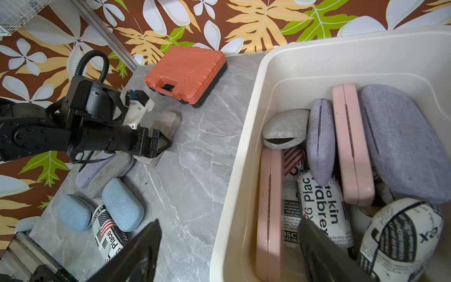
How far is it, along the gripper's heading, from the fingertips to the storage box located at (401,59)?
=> 170 millimeters
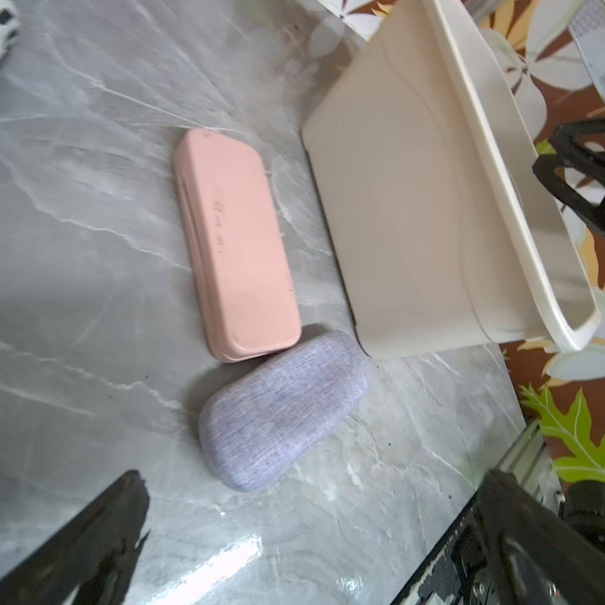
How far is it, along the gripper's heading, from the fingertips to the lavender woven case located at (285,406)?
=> 111 millimeters
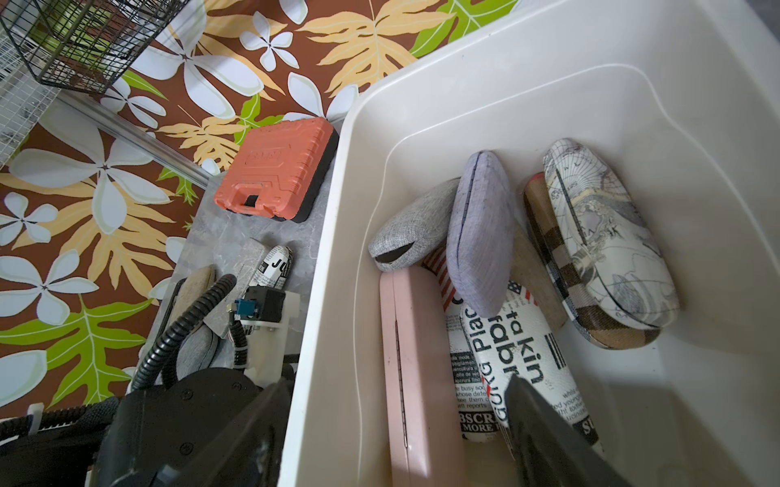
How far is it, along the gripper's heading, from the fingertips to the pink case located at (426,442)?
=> 42 millimeters
